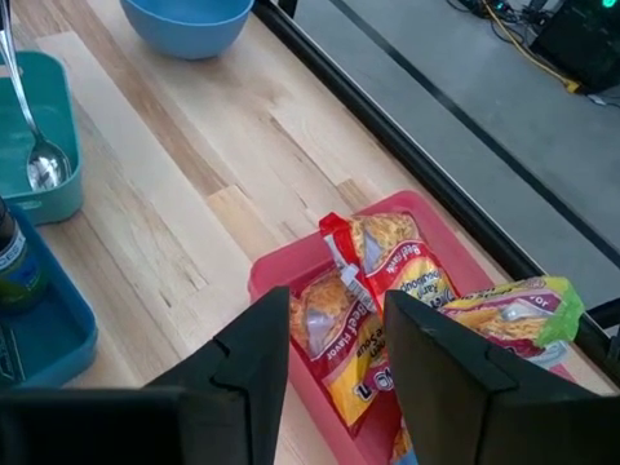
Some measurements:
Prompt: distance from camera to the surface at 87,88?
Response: The surface at 87,88 sits about 436 mm away.

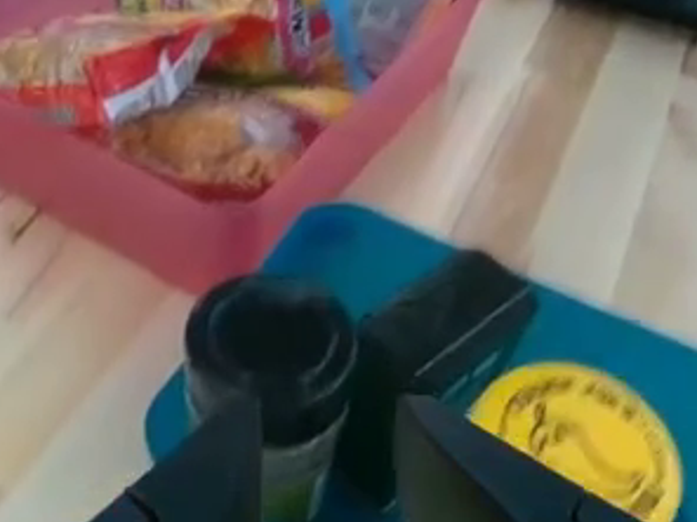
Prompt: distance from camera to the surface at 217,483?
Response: The surface at 217,483 sits about 75 mm away.

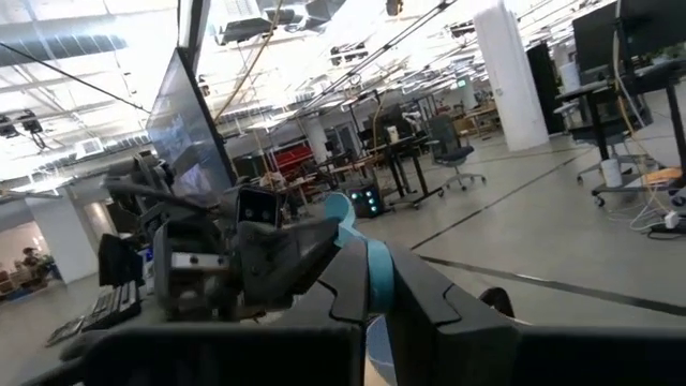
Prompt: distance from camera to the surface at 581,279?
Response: The surface at 581,279 sits about 2077 mm away.

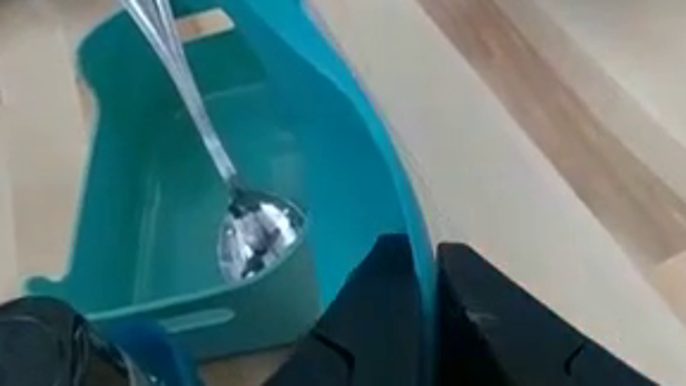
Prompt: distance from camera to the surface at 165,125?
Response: The surface at 165,125 sits about 359 mm away.

